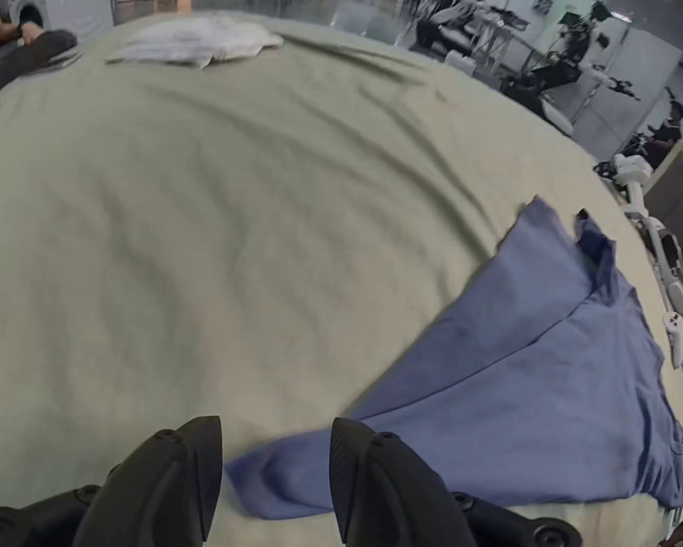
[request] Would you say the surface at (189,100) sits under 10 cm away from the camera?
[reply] no
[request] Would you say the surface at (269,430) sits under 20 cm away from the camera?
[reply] yes
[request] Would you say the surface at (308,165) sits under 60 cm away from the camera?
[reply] yes
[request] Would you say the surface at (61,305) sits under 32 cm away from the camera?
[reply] yes
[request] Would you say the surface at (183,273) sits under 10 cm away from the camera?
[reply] no
